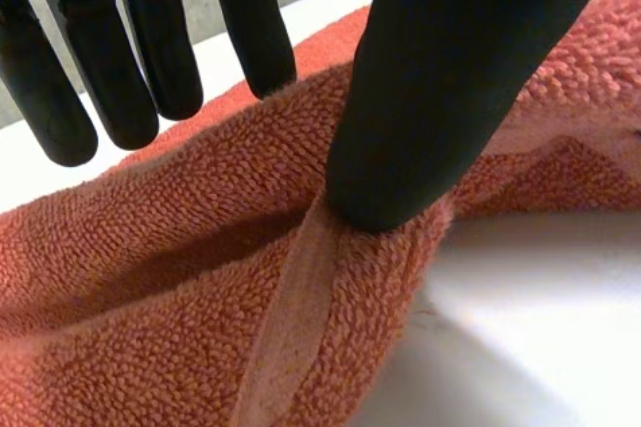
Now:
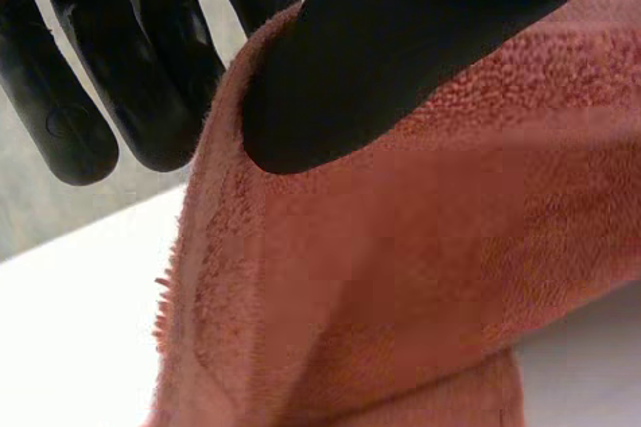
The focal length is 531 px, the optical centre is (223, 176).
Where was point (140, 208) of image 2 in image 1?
[17, 126]
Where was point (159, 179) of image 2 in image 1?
hidden
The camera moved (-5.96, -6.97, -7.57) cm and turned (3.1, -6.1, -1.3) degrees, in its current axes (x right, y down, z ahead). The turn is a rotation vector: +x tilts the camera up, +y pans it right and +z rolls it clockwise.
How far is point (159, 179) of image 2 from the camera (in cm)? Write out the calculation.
In image 1: hidden, so can't triangulate
Estimated depth ≈ 72.2 cm
